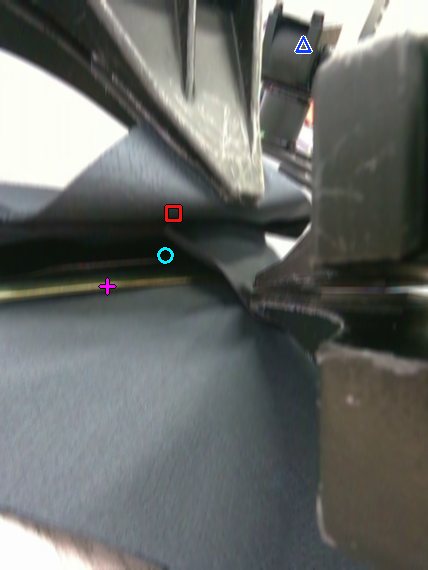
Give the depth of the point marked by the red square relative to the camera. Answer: 10.6 centimetres.
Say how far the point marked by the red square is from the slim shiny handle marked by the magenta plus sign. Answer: 4.4 centimetres.
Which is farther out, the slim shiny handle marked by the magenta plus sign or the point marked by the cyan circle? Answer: The point marked by the cyan circle.
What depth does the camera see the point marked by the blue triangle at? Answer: 36.9 centimetres.
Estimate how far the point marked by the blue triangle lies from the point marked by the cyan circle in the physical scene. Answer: 34.1 centimetres.
